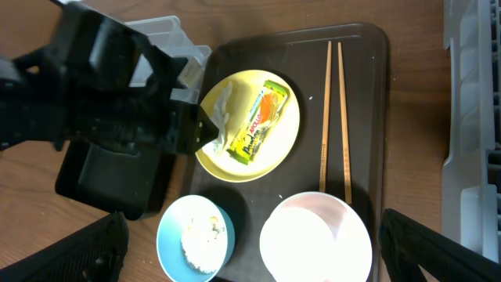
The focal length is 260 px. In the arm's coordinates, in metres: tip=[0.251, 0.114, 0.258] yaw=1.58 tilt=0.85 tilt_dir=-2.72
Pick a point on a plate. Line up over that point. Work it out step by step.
Plate: at (223, 167)
Where the gripper would land: (325, 230)
Offset right in the picture ≈ -0.164 m
Offset up in the picture ≈ 0.096 m
Picture right, in the arm's axes = (cos(yaw), sin(yaw)) = (cos(1.58), sin(1.58)) = (-0.009, 1.000)
Picture up, in the arm's axes = (-sin(yaw), cos(yaw)) = (-1.000, -0.009)
Move = offset right · picture right + offset up · picture up = -0.164 · (-0.009, 1.000) + 0.096 · (-1.000, -0.009) = (-0.095, -0.165) m
New position = tip + move = (0.251, 0.114) + (-0.095, -0.165) = (0.156, -0.051) m
Distance to move = √((-0.095)² + (-0.165)²) = 0.190 m
Lined up already (within 0.02 m)? 0.190 ≥ 0.02, so no
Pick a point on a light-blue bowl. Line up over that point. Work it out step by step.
Light-blue bowl: at (192, 206)
Where the gripper would land: (325, 230)
Offset right in the picture ≈ -0.205 m
Offset up in the picture ≈ 0.033 m
Picture right, in the arm's axes = (cos(yaw), sin(yaw)) = (cos(1.58), sin(1.58)) = (-0.009, 1.000)
Picture up, in the arm's axes = (-sin(yaw), cos(yaw)) = (-1.000, -0.009)
Move = offset right · picture right + offset up · picture up = -0.205 · (-0.009, 1.000) + 0.033 · (-1.000, -0.009) = (-0.031, -0.205) m
New position = tip + move = (0.251, 0.114) + (-0.031, -0.205) = (0.220, -0.091) m
Distance to move = √((-0.031)² + (-0.205)²) = 0.207 m
Lined up already (within 0.02 m)? 0.207 ≥ 0.02, so no
